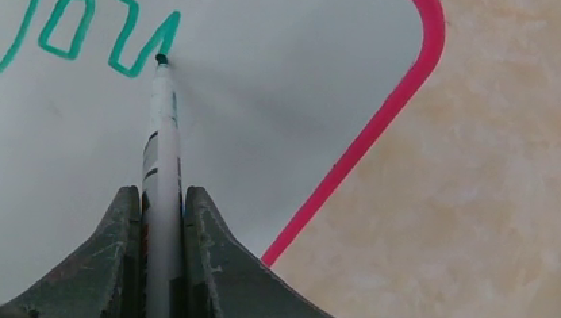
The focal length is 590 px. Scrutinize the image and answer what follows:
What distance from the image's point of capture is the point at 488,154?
1.428 feet

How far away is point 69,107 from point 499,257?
338 mm

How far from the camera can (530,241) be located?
0.443 meters

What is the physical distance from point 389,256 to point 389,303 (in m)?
0.031

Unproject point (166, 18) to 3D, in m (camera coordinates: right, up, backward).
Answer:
(-0.034, 0.042, -0.169)

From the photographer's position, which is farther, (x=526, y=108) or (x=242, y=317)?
(x=526, y=108)

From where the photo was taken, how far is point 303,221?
0.727 ft

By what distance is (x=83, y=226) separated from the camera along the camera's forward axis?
242 millimetres

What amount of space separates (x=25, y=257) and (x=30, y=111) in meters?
0.094

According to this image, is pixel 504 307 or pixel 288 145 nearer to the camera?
pixel 288 145

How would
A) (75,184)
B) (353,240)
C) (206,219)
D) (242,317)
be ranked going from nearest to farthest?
(242,317)
(206,219)
(75,184)
(353,240)

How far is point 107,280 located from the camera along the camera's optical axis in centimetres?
8.2

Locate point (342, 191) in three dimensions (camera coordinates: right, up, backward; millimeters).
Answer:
(40, -21, -408)

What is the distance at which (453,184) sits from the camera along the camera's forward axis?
0.428m

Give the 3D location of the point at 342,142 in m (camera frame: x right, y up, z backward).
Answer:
(0.019, 0.006, -0.194)

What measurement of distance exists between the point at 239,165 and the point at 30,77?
3.10 inches

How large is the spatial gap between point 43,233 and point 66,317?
7.83 inches

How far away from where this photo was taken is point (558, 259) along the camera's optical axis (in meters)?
0.448

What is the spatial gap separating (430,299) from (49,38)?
1.078 ft

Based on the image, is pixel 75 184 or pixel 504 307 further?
pixel 504 307

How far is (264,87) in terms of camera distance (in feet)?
0.598

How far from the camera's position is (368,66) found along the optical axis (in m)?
0.174

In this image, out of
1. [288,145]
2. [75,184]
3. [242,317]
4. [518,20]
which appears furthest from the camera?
[518,20]
